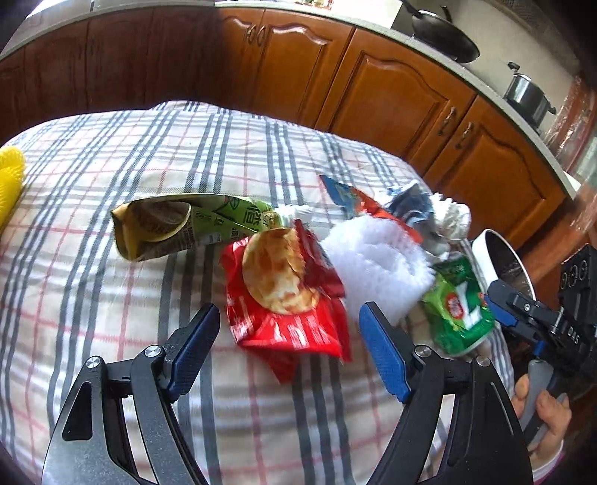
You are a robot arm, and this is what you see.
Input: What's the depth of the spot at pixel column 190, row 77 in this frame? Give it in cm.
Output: It's 103.4 centimetres away.
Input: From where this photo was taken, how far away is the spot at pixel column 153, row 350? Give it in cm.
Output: Roughly 7.2 centimetres from the viewpoint.
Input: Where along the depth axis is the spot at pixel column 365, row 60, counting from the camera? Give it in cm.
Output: I'd say 56.7 centimetres.
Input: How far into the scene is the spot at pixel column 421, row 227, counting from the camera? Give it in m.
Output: Its depth is about 0.159 metres.
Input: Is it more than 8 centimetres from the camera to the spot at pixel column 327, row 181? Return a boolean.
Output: true
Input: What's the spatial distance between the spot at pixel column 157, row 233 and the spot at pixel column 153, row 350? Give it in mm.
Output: It comes to 64 millimetres.
